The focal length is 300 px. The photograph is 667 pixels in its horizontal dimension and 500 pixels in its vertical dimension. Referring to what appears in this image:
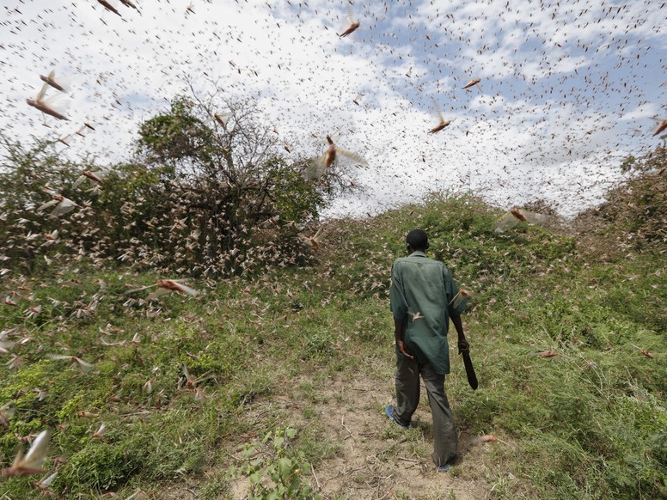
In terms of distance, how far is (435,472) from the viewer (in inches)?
106

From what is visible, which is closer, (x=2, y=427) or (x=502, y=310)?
(x=2, y=427)

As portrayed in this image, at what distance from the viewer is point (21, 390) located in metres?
3.66

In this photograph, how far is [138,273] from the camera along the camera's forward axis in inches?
330

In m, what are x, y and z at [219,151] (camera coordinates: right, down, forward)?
(-3.57, -3.10, 9.64)

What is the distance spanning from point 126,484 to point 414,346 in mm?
2852

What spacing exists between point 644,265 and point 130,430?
360 inches

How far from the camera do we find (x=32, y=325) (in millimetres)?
5492

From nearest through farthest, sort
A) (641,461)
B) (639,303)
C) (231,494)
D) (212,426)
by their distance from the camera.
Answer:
(641,461) → (231,494) → (212,426) → (639,303)

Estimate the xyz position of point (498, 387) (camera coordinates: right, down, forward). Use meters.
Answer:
(2.07, 1.72, 3.67)

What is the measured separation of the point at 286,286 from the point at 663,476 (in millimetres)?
6915

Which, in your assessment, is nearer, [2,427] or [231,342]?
[2,427]

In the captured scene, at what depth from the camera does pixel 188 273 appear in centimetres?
861

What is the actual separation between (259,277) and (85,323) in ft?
11.7

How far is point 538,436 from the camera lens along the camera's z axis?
2.81 m

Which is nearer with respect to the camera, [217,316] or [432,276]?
[432,276]

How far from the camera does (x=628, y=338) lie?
4.12 m

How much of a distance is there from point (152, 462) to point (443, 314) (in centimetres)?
307

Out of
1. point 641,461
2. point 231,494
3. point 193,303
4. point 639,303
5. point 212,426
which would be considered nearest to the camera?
point 641,461

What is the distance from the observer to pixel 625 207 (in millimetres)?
7907

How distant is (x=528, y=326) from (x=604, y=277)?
97.4 inches

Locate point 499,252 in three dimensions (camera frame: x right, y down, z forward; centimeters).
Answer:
(430, 6, 755)

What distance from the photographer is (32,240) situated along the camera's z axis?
7.87 metres
